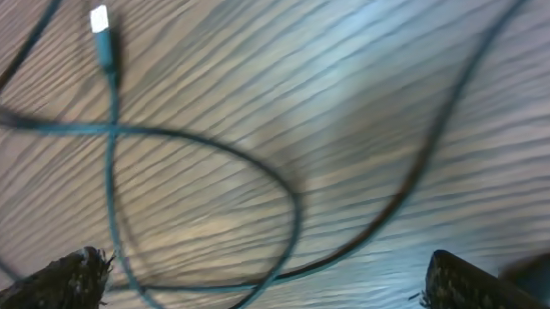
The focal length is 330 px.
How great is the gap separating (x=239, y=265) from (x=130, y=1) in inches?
7.17

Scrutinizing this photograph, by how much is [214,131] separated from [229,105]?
1.9 centimetres

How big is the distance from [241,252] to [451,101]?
14.8cm

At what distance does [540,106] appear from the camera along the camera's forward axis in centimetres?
14.4

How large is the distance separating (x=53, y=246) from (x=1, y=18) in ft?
0.603

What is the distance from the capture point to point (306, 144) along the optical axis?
0.182 metres

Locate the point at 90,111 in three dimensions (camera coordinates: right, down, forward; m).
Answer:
(-0.131, -0.031, 0.227)

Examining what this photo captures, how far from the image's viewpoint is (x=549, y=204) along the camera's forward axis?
151 mm

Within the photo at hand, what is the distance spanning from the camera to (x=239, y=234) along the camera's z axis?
208 mm

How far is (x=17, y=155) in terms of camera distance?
26.2cm

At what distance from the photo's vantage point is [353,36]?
163 mm

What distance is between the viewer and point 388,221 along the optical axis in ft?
0.578

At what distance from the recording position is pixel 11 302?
0.061 meters

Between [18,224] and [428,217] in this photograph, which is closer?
[428,217]

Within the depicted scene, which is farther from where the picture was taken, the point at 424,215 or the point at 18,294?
the point at 424,215

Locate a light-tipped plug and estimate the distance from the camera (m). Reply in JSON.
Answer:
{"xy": [100, 21], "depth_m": 0.206}

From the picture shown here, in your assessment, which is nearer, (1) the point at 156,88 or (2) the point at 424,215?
(2) the point at 424,215

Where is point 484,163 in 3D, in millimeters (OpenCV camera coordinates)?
(100, 4, 156)
